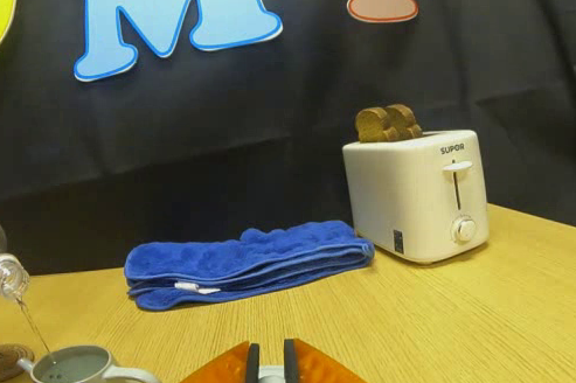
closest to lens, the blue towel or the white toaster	white toaster
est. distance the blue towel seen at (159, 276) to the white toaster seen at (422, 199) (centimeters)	34.7
